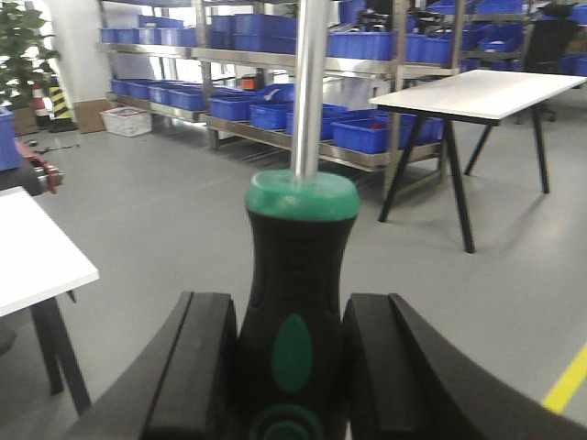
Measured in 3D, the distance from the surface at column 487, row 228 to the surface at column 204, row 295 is 2.597m.
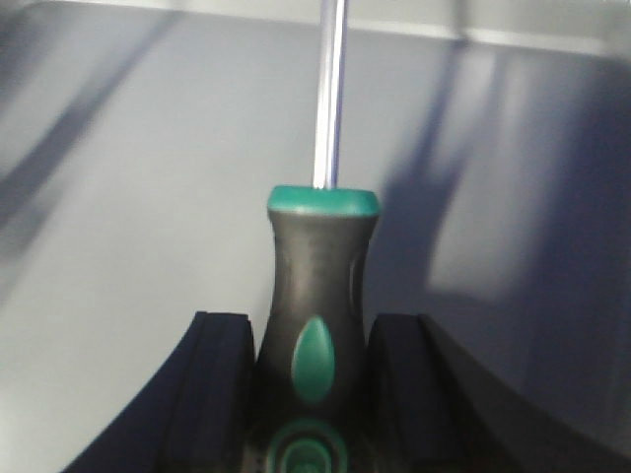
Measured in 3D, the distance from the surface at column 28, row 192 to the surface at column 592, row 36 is 0.230m.
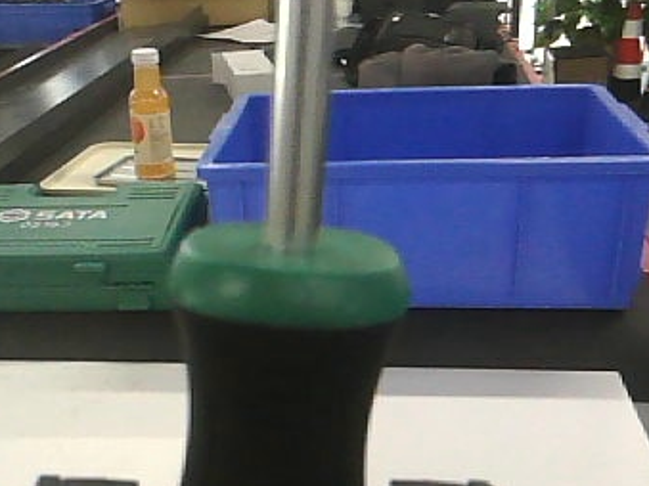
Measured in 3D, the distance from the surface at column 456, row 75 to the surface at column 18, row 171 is 0.756m.
